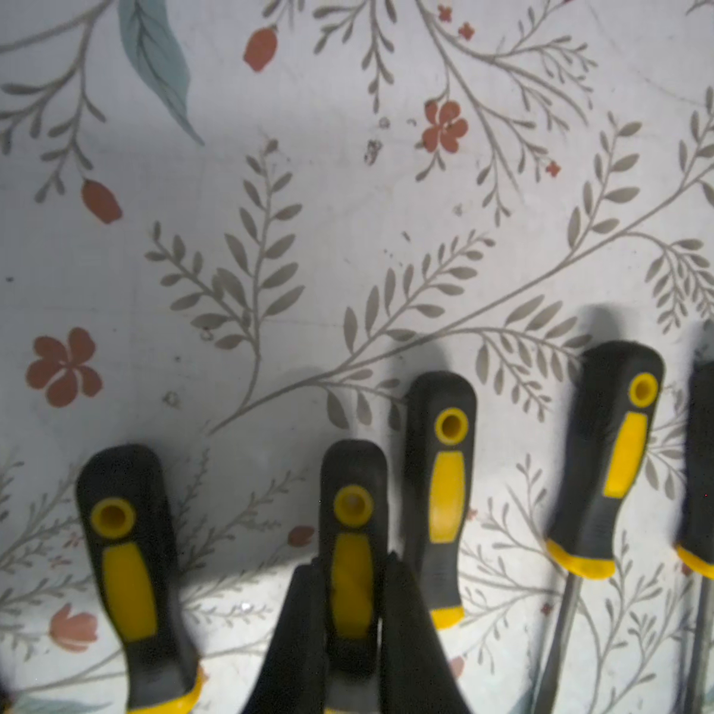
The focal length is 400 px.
How long is the handle seen at (623, 370) in centimeters? Answer in a sentence.

It measures roughly 6.0 centimeters.

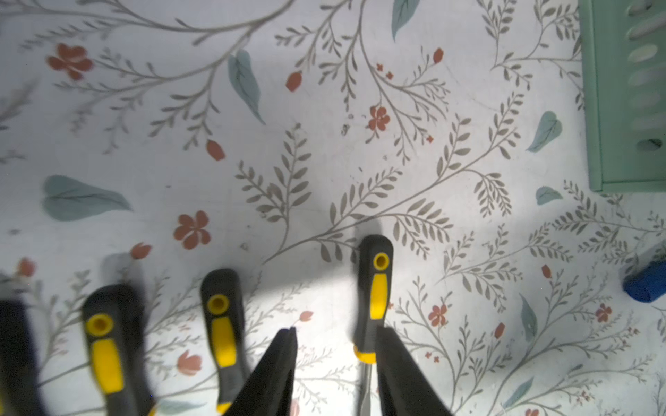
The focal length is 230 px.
How long is the black-and-yellow file handle seen at (375, 259) in centimeters? Answer in a sentence.

It measures roughly 6.4 centimeters.

